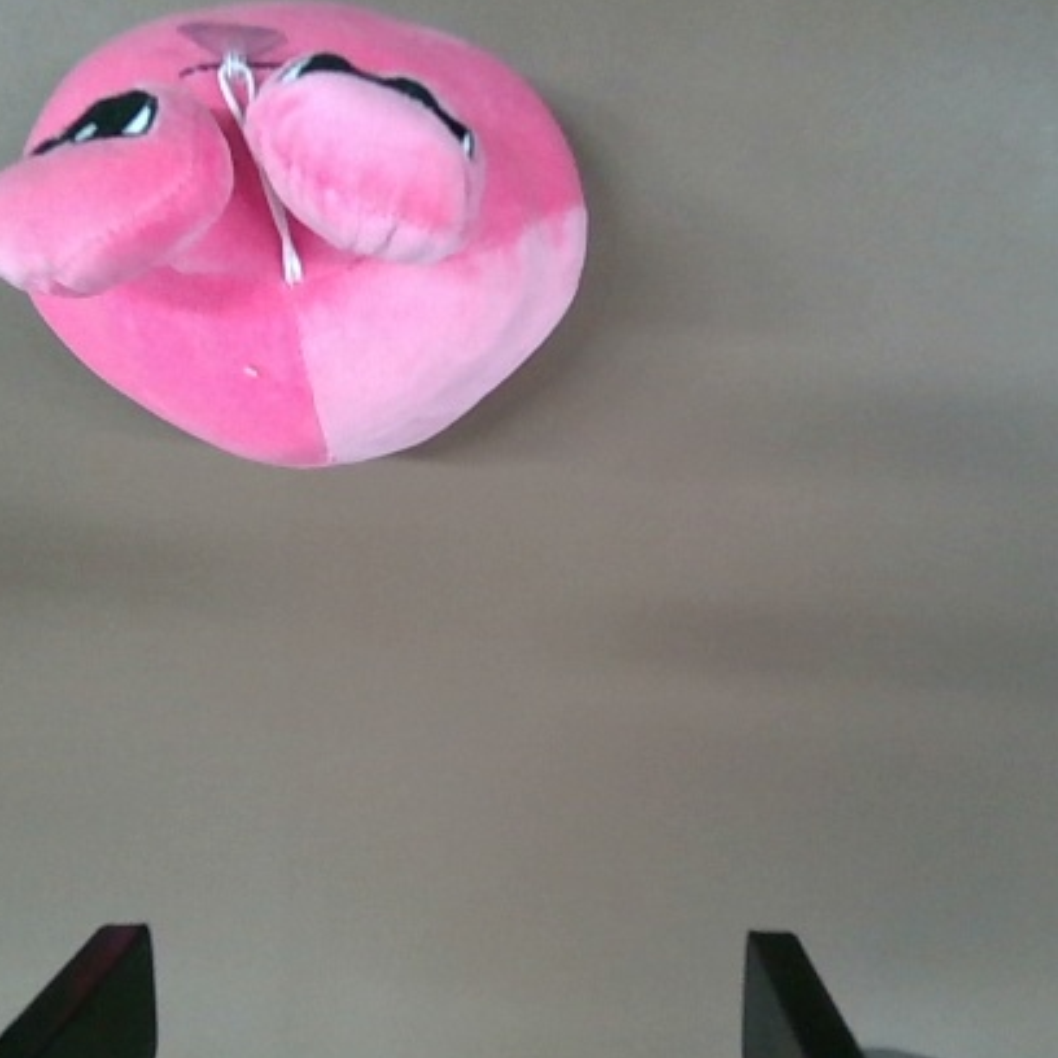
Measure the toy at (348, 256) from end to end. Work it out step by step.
Real size: about 15.1 cm
Edges: (86, 57), (506, 375)
Size in the image = sqrt((506 - 86)^2 + (375 - 57)^2) = 527 px
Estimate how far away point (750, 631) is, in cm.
46.3
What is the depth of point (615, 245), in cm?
40.3
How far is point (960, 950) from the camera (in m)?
0.529
